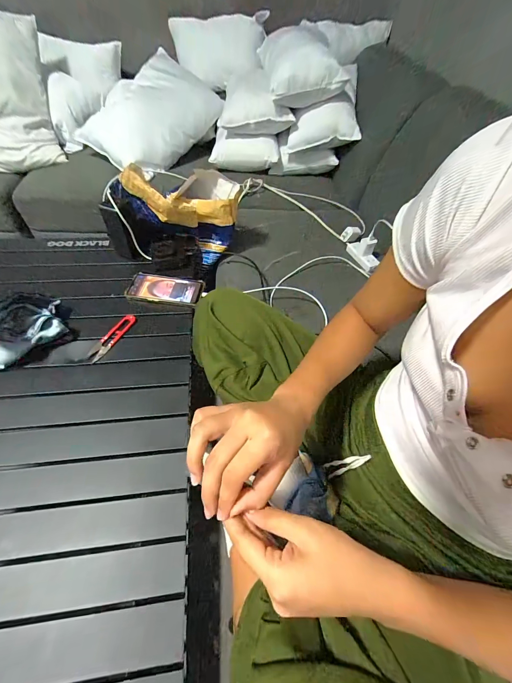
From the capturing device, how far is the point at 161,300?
0.639 meters

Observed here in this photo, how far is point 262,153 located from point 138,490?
46.23 inches

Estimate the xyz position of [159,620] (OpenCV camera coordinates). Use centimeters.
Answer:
(-11.5, 33.1, 34.0)

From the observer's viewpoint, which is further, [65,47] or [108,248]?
[65,47]

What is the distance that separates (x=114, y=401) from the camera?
49.8 centimetres

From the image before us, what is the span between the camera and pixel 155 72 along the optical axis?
104.3 cm

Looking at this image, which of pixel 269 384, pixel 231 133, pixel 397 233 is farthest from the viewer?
pixel 231 133

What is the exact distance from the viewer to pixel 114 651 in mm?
320

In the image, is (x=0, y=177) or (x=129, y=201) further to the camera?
(x=0, y=177)

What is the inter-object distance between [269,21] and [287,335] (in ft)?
4.407

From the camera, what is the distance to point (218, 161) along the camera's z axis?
3.644ft

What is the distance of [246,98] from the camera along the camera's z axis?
95.9 cm

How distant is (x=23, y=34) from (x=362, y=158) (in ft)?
3.953

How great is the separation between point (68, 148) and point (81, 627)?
58.80 inches

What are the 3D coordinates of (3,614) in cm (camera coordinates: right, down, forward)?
(-29.3, 31.6, 33.1)

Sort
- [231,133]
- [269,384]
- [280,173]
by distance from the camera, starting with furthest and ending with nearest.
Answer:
[280,173], [231,133], [269,384]

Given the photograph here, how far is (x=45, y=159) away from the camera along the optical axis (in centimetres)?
108.0

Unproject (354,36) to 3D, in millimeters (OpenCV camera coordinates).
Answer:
(387, -1194, 1120)

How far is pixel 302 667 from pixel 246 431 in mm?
200

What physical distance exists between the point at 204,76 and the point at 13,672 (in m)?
1.711

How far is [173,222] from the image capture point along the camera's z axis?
0.719 m

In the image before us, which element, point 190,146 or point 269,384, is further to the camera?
point 190,146

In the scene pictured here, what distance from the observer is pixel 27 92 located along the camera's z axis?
0.995 metres
